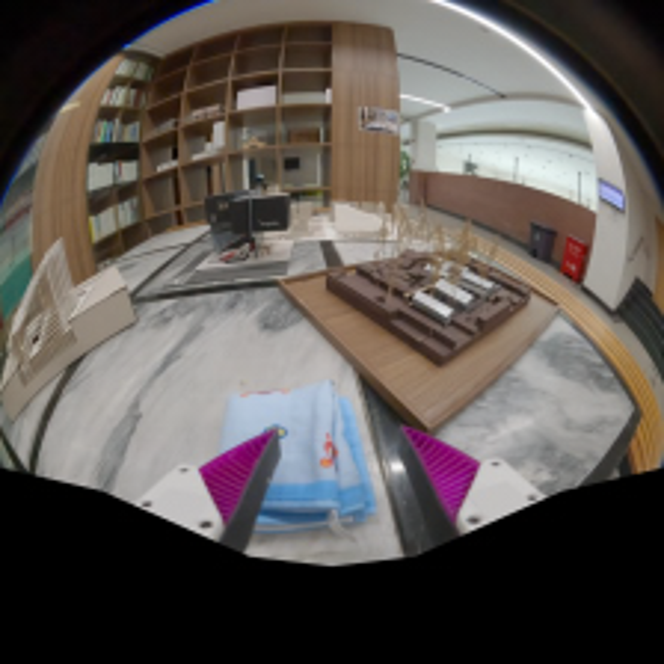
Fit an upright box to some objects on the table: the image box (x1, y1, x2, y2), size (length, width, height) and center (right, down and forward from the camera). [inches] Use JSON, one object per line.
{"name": "blue folded towel", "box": [222, 379, 376, 534], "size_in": [5.4, 5.1, 1.8], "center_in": [-1.4, 4.4, 8.3]}

